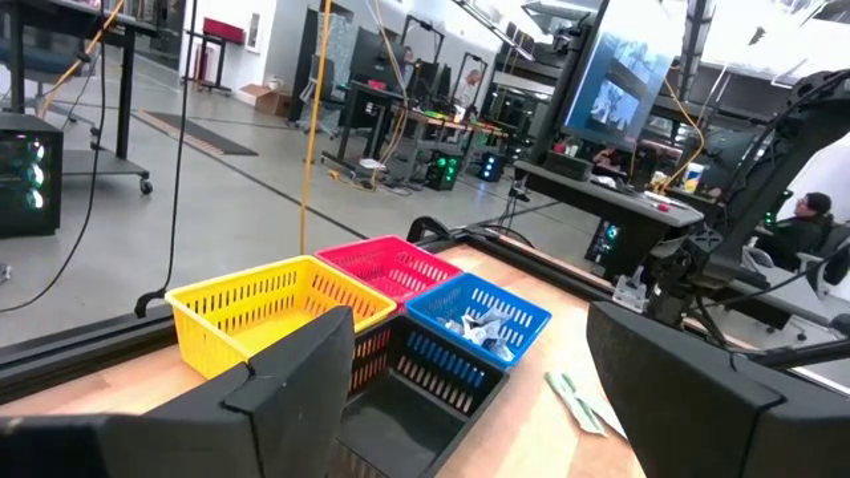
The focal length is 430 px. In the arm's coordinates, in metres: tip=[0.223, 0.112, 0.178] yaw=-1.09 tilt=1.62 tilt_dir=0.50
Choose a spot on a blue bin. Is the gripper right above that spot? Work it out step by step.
Blue bin: pixel (477, 319)
Going straight down, the gripper lands: below the image
Error right in the image ≈ 0.095 m
Error up in the image ≈ 0.360 m
Image right, in the arm's axes = (cos(yaw), sin(yaw)) = (cos(-1.09), sin(-1.09)) = (0.462, -0.887)
Image up, in the arm's axes = (-sin(yaw), cos(yaw)) = (0.887, 0.462)
Move = error right · image right + error up · image up = 0.095 · (0.462, -0.887) + 0.360 · (0.887, 0.462) = (0.363, 0.082) m
Target = tip + move = (0.223, 0.112) + (0.363, 0.082) = (0.586, 0.194) m
Length of the move = √(0.363² + 0.082²) = 0.372 m
Lined up (within 0.02 m)? 0.372 ≥ 0.02, so no
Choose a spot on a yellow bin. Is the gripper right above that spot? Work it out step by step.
Yellow bin: pixel (259, 306)
Going straight down, the gripper lands: below the image
Error right in the image ≈ -0.121 m
Error up in the image ≈ 0.245 m
Image right, in the arm's axes = (cos(yaw), sin(yaw)) = (cos(-1.09), sin(-1.09)) = (0.462, -0.887)
Image up, in the arm's axes = (-sin(yaw), cos(yaw)) = (0.887, 0.462)
Move = error right · image right + error up · image up = -0.121 · (0.462, -0.887) + 0.245 · (0.887, 0.462) = (0.161, 0.221) m
Target = tip + move = (0.223, 0.112) + (0.161, 0.221) = (0.384, 0.333) m
Length of the move = √(0.161² + 0.221²) = 0.273 m
Lined up (within 0.02 m)? 0.273 ≥ 0.02, so no
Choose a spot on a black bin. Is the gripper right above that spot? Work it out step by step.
Black bin: pixel (400, 425)
Going straight down, the gripper lands: below the image
Error right in the image ≈ 0.021 m
Error up in the image ≈ 0.181 m
Image right, in the arm's axes = (cos(yaw), sin(yaw)) = (cos(-1.09), sin(-1.09)) = (0.462, -0.887)
Image up, in the arm's axes = (-sin(yaw), cos(yaw)) = (0.887, 0.462)
Move = error right · image right + error up · image up = 0.021 · (0.462, -0.887) + 0.181 · (0.887, 0.462) = (0.170, 0.065) m
Target = tip + move = (0.223, 0.112) + (0.170, 0.065) = (0.393, 0.177) m
Length of the move = √(0.170² + 0.065²) = 0.182 m
Lined up (within 0.02 m)? 0.182 ≥ 0.02, so no
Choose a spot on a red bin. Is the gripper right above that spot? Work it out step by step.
Red bin: pixel (387, 267)
Going straight down, the gripper lands: below the image
Error right in the image ≈ -0.024 m
Error up in the image ≈ 0.419 m
Image right, in the arm's axes = (cos(yaw), sin(yaw)) = (cos(-1.09), sin(-1.09)) = (0.462, -0.887)
Image up, in the arm's axes = (-sin(yaw), cos(yaw)) = (0.887, 0.462)
Move = error right · image right + error up · image up = -0.024 · (0.462, -0.887) + 0.419 · (0.887, 0.462) = (0.361, 0.215) m
Target = tip + move = (0.223, 0.112) + (0.361, 0.215) = (0.584, 0.327) m
Length of the move = √(0.361² + 0.215²) = 0.420 m
Lined up (within 0.02 m)? 0.420 ≥ 0.02, so no
